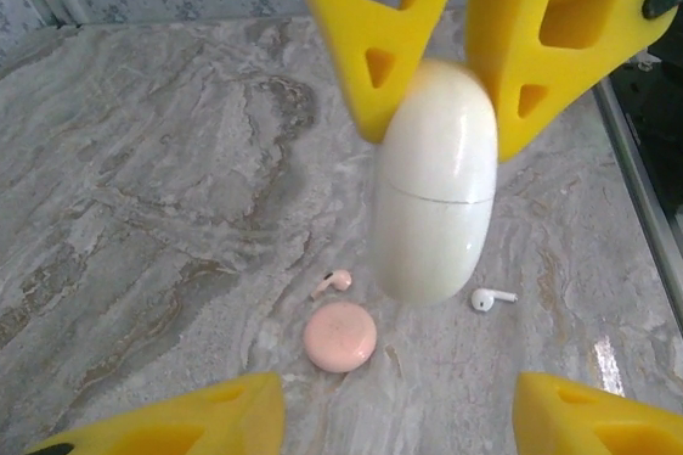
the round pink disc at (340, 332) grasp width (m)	0.048
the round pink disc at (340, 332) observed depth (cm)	31.7
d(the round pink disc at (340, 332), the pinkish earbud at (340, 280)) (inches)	1.9
